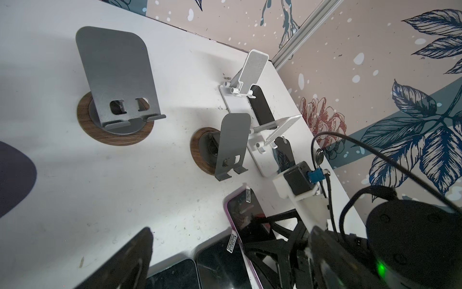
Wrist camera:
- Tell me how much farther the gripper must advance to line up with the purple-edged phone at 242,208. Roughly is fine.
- Approximately 0.14m
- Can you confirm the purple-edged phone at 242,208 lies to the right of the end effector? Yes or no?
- Yes
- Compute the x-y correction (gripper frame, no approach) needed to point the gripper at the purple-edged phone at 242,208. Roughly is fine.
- 0.03m to the right, 0.14m down
